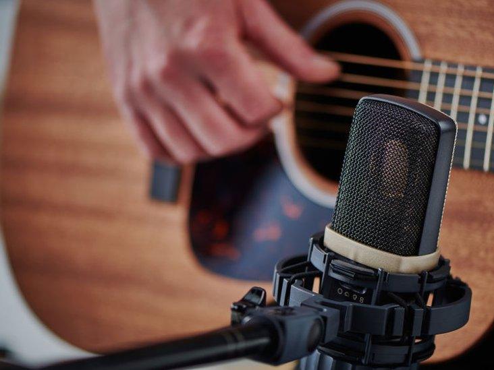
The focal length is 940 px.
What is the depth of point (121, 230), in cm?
76.5
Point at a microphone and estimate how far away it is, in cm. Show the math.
Pixel: (382, 244)
Endpoints: (360, 367), (407, 100)
Span in pixels = sqrt((407 - 360)^2 + (367 - 100)^2) = 271 px
Actual span ≈ 11.6 cm
Depth = focal length * actual span / span in pixels = 940 * 11.6 / 271 = 40.2 cm
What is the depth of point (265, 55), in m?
0.70
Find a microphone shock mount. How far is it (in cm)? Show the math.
Pixel: (355, 311)
Endpoints: (231, 311), (468, 313)
Span in pixels = sqrt((468 - 231)^2 + (313 - 311)^2) = 237 px
Actual span ≈ 10.0 cm
Depth = focal length * actual span / span in pixels = 940 * 10.0 / 237 = 39.7 cm
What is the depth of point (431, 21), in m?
0.63
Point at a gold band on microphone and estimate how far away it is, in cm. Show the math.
Pixel: (378, 255)
Endpoints: (324, 241), (434, 267)
Span in pixels = sqrt((434 - 324)^2 + (267 - 241)^2) = 113 px
Actual span ≈ 4.9 cm
Depth = focal length * actual span / span in pixels = 940 * 4.9 / 113 = 40.8 cm
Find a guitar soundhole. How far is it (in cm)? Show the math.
Pixel: (341, 96)
Endpoints: (310, 164), (373, 27)
Span in pixels = sqrt((373 - 310)^2 + (164 - 27)^2) = 151 px
Actual span ≈ 11.6 cm
Depth = focal length * actual span / span in pixels = 940 * 11.6 / 151 = 72.2 cm
